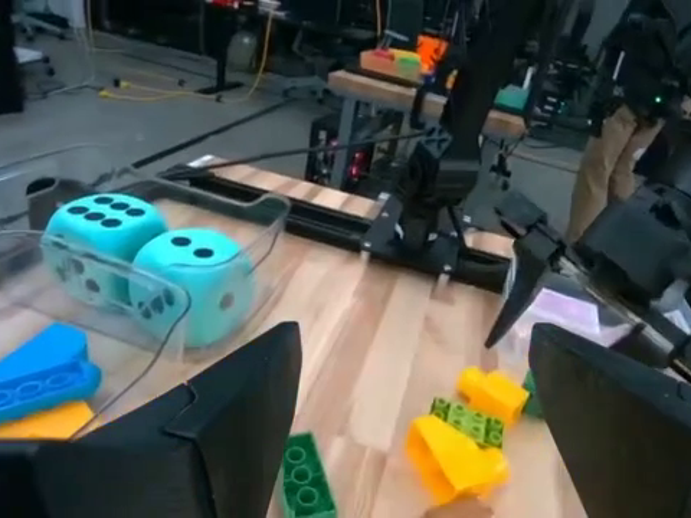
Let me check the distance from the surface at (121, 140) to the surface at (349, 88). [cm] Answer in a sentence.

Measured in 3D, the distance from the surface at (121, 140) to the surface at (349, 88) is 204.1 cm.

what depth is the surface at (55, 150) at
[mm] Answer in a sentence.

Seen from the camera, the surface at (55, 150) lies at a depth of 2897 mm.

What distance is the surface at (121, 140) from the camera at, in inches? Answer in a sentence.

The camera sees the surface at (121, 140) at a depth of 125.3 in.

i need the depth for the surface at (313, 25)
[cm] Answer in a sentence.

From the viewpoint of this photo, the surface at (313, 25) is 409.0 cm away.

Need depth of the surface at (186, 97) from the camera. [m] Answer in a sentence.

From the viewpoint of this photo, the surface at (186, 97) is 4.247 m away.

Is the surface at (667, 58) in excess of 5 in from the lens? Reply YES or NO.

YES

